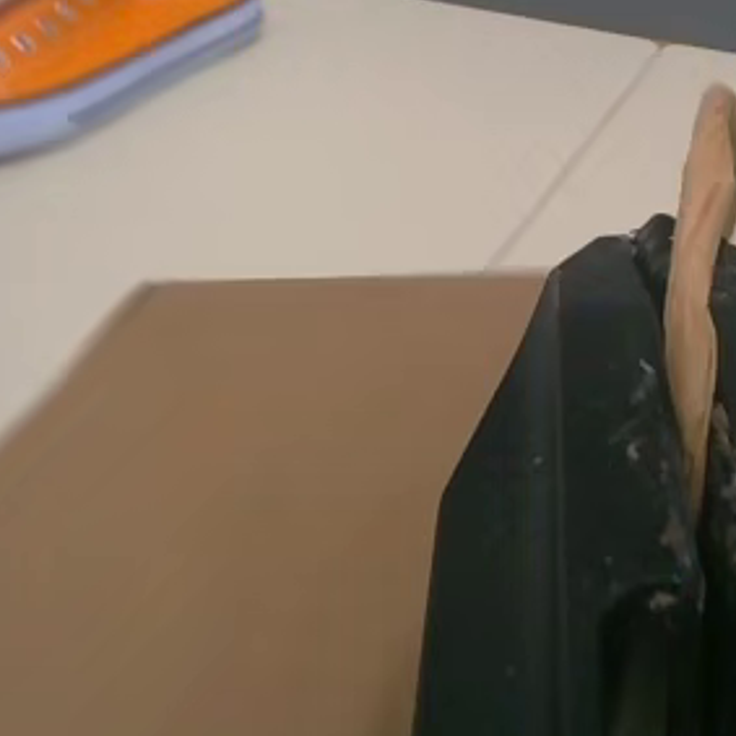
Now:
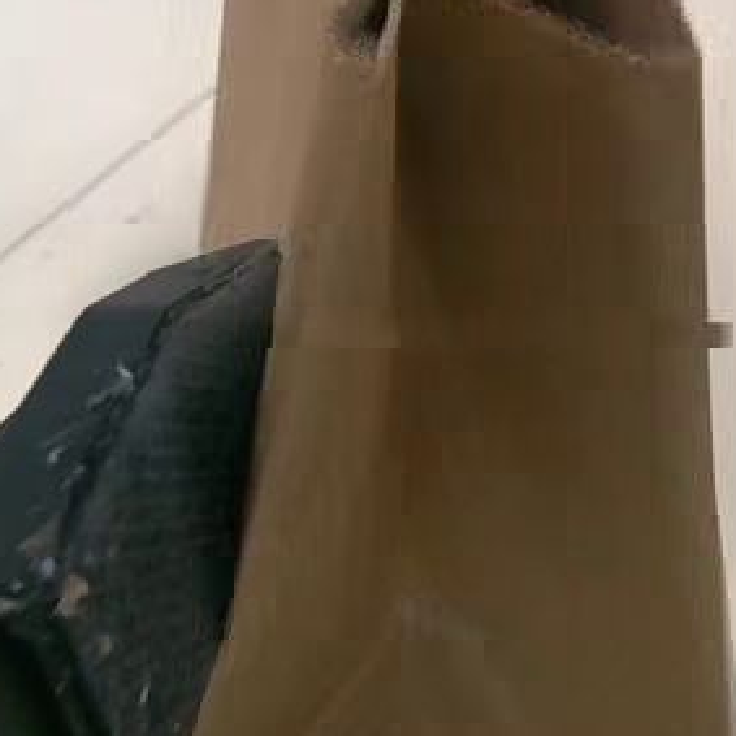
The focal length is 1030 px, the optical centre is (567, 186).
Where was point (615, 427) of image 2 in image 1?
out of view
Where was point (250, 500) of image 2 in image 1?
on the gripper
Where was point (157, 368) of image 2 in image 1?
on the gripper
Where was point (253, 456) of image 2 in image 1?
on the gripper
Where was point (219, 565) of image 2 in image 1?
on the gripper
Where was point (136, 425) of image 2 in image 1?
on the gripper
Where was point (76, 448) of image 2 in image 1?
on the gripper
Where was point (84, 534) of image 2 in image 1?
on the gripper
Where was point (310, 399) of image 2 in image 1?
out of view
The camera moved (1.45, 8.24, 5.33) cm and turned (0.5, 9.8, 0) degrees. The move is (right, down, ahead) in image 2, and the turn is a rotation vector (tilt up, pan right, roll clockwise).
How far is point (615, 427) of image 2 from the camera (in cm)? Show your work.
In image 1: out of view, so can't triangulate
Estimated depth: about 10.2 cm
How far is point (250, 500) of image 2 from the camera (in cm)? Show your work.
In image 1: it moves with the camera, so can't triangulate
Estimated depth: about 7.7 cm
